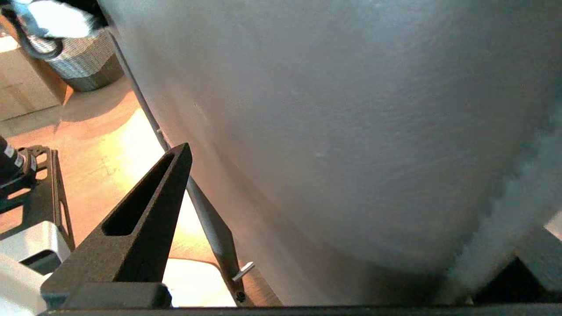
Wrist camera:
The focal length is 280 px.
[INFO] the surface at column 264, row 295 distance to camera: 750 mm
